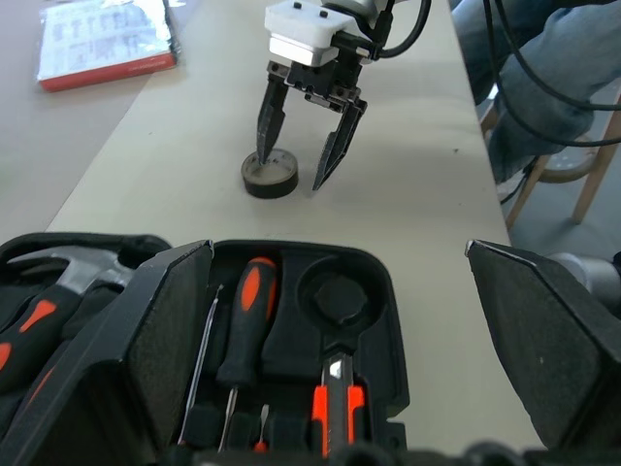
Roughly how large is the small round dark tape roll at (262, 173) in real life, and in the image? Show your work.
True size ~ 4.4 cm
Opposite edges: (242, 173), (297, 173)
Size in pixels = 297 - 242 = 55 px
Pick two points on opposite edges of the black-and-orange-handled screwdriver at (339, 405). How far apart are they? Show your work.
True size ~ 2.5 cm
Opposite edges: (314, 403), (362, 407)
Size in pixels = sqrt((362 - 314)**2 + (407 - 403)**2) = 48 px
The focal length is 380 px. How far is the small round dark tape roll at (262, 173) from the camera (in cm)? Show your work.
Depth = focal length * true size / size in pixels = 380 * 4.4 / 55 = 30.4 cm
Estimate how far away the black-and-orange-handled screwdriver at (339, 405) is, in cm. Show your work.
Depth = focal length * true size / size in pixels = 380 * 2.5 / 48 = 19.8 cm
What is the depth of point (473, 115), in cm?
37.3
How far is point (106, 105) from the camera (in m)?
0.383
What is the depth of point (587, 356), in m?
0.061
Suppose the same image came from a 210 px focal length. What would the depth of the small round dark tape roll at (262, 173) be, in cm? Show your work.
Depth = focal length * true size / size in pixels = 210 * 4.4 / 55 = 16.8 cm
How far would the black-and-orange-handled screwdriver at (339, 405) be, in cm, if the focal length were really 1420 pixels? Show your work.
Depth = focal length * true size / size in pixels = 1420 * 2.5 / 48 = 74.0 cm
